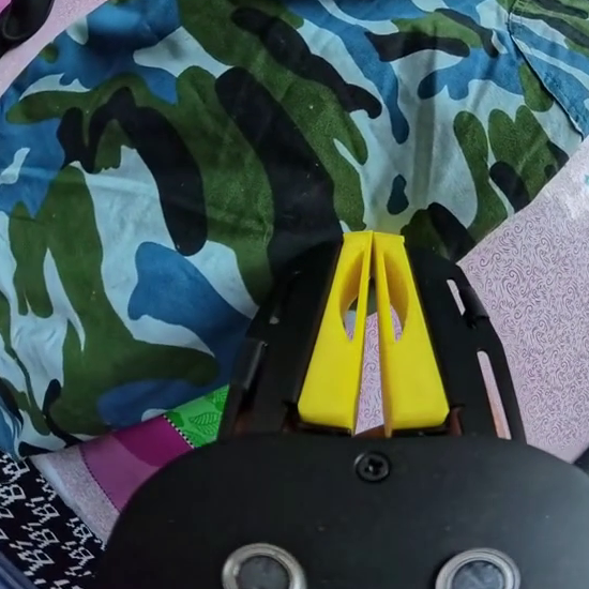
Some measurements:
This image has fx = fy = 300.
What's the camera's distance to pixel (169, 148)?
209mm
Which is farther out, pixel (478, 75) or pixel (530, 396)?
Pixel (530, 396)
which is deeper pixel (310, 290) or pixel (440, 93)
Pixel (440, 93)
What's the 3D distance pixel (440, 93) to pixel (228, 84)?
162mm
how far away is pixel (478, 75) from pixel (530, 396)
298mm
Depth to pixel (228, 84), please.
192mm
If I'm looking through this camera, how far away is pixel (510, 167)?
168mm
